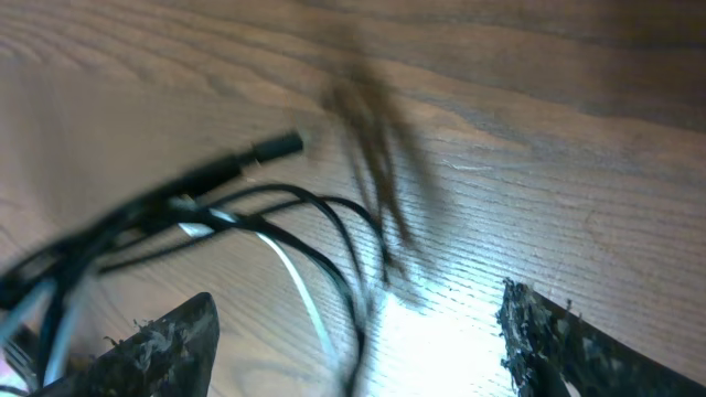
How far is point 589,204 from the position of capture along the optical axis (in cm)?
15.1

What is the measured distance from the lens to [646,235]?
144mm

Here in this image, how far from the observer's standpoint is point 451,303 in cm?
19.0

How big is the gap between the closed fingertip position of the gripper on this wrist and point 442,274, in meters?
0.107

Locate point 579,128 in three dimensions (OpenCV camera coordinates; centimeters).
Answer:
(9.6, -2.9, 14.8)

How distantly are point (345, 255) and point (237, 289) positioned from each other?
0.106 meters

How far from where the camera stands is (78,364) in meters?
0.455

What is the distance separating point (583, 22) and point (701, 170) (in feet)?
0.233

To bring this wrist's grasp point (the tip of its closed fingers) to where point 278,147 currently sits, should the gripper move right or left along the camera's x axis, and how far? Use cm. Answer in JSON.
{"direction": "left", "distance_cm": 4.5}

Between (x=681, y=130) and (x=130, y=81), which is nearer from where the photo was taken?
(x=681, y=130)

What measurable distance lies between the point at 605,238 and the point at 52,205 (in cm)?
51.5

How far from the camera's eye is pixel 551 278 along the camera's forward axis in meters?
0.164

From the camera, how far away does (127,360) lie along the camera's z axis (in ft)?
0.208

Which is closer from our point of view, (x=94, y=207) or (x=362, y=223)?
(x=362, y=223)

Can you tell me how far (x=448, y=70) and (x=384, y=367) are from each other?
17.5 cm

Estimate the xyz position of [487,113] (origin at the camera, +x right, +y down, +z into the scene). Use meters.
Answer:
(0.063, -0.039, 0.165)

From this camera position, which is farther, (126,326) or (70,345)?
(70,345)

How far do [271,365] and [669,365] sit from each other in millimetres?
235

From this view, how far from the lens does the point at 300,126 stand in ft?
0.711

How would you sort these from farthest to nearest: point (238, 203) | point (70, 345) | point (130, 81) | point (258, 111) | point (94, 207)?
point (70, 345)
point (94, 207)
point (130, 81)
point (238, 203)
point (258, 111)

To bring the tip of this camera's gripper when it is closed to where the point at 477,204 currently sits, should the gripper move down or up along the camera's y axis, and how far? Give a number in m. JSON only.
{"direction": "up", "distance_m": 0.031}

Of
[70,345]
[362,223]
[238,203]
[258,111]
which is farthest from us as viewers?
[70,345]

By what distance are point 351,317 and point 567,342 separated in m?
0.170

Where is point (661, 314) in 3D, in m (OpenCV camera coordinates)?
(0.129, 0.049, 0.146)

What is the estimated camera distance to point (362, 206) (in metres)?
0.206

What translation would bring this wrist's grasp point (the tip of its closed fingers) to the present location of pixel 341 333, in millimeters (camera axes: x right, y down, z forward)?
(-5, 54, 137)

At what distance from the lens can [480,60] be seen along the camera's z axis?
0.531 feet
